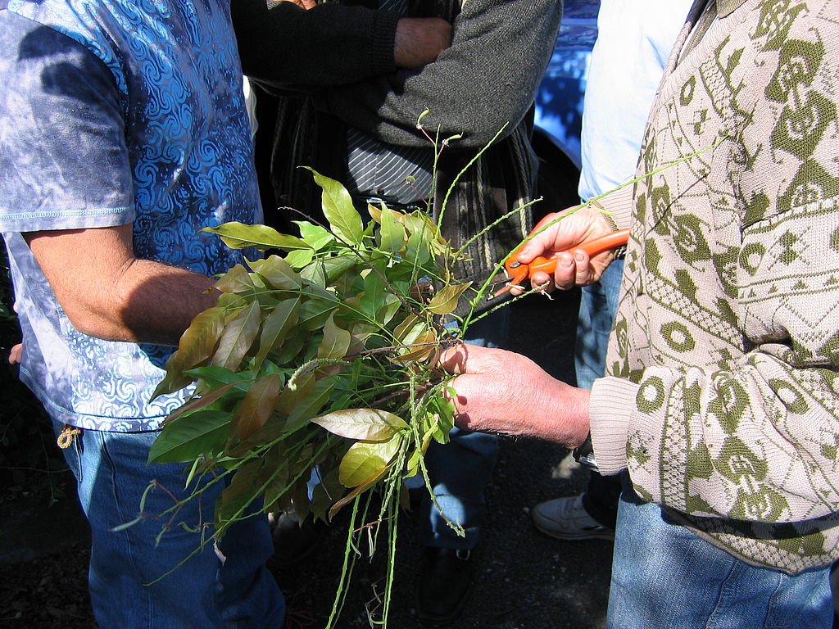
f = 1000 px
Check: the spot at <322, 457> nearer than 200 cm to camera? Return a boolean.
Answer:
true
